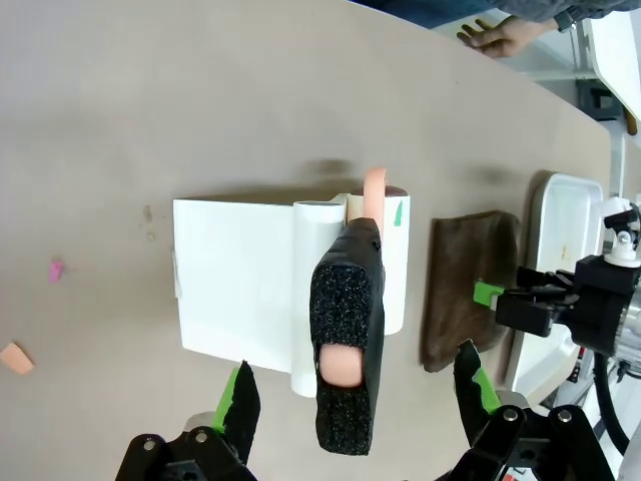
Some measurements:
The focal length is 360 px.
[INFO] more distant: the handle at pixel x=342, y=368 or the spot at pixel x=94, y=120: the spot at pixel x=94, y=120
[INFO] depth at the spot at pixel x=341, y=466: 34.7 centimetres
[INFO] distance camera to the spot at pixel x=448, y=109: 32.1 centimetres
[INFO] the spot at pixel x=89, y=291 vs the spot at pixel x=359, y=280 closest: the spot at pixel x=359, y=280
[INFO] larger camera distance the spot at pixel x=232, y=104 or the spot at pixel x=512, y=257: the spot at pixel x=512, y=257
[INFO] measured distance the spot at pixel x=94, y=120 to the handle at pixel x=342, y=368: 19.4 centimetres
